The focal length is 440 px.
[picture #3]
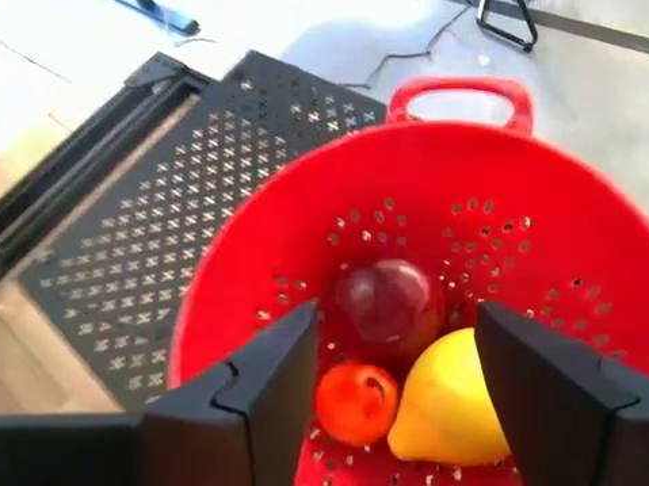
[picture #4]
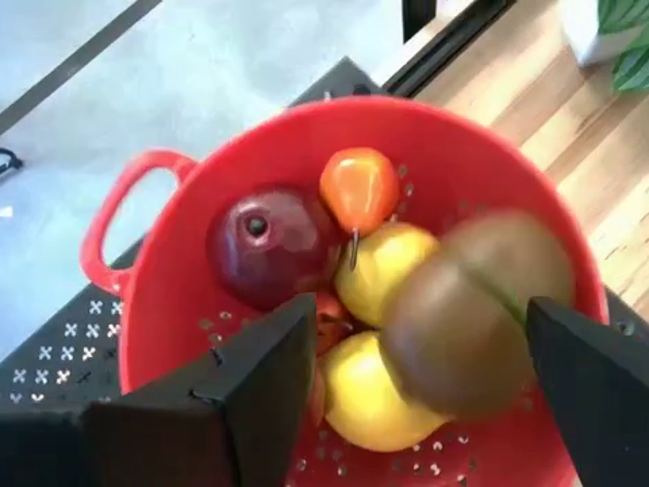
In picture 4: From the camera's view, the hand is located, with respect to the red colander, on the right.
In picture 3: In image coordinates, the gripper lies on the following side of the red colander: left.
